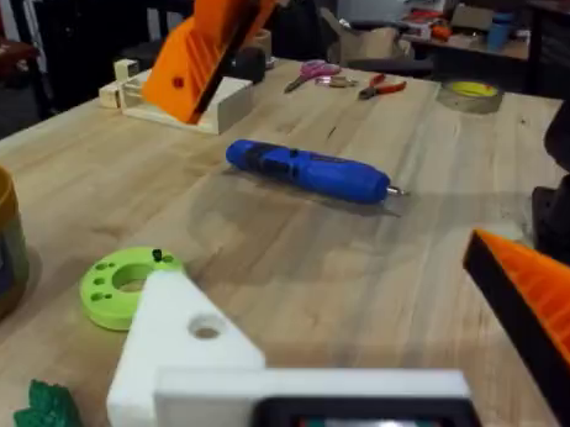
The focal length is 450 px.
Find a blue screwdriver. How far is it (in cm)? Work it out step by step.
Pixel: (337, 178)
Opposite edges: (226, 154), (405, 192)
Size in pixels = √((405 − 226)² + (192 − 154)²) = 183 px
Physical size ≈ 22.7 cm
Depth = focal length × physical size ÷ size in pixels = 450 × 22.7 ÷ 183 = 55.8 cm
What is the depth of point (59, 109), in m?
2.452
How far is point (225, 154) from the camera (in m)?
0.624
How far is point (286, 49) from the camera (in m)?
1.547
